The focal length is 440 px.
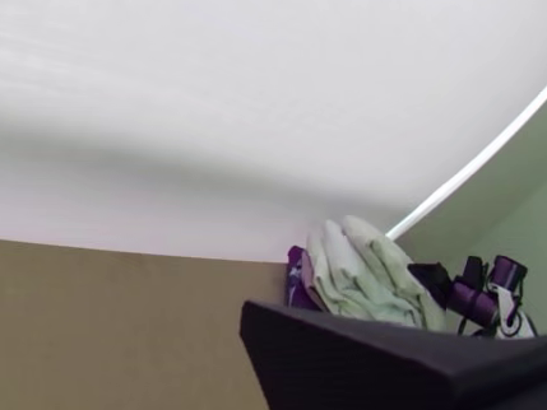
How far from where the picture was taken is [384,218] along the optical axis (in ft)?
3.799

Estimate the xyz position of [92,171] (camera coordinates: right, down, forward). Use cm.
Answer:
(-24.1, -4.6, 55.2)

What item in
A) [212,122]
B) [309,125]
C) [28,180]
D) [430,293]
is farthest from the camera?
[430,293]

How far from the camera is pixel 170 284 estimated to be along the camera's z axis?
0.647 m

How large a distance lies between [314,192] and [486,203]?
2.602ft

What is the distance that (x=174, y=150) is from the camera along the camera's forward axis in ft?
1.941

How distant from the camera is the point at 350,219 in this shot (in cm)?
86.9

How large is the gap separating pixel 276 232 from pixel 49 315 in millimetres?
539

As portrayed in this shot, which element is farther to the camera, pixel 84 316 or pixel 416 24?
pixel 416 24

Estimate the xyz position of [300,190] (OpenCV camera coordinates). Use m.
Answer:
(0.052, -0.027, 0.836)

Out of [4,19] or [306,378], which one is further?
[4,19]

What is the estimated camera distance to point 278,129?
0.660 m

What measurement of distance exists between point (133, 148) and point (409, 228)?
0.919 m

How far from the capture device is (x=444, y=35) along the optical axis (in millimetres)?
652

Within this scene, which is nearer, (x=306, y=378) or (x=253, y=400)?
(x=306, y=378)

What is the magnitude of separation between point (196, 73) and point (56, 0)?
0.194 meters

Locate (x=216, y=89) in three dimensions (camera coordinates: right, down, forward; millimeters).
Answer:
(-68, -144, 539)

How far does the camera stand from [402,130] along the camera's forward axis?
83.1 centimetres

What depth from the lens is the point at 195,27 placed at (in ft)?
1.468

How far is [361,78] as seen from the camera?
65.0cm

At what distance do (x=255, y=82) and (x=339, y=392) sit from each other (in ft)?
1.712

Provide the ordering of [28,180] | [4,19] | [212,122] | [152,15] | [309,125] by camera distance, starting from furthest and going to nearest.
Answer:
[309,125] → [212,122] → [28,180] → [152,15] → [4,19]

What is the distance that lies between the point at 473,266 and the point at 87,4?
74.7 centimetres
